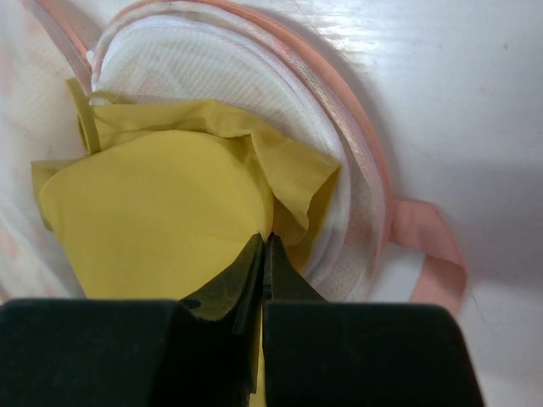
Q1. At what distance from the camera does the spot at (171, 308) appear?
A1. approximately 34 millimetres

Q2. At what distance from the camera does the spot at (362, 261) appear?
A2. approximately 162 millimetres

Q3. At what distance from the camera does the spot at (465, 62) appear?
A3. approximately 118 millimetres

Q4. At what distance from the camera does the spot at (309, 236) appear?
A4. approximately 155 millimetres

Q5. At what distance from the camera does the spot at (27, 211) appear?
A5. approximately 244 millimetres

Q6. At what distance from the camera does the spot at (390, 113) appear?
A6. approximately 134 millimetres

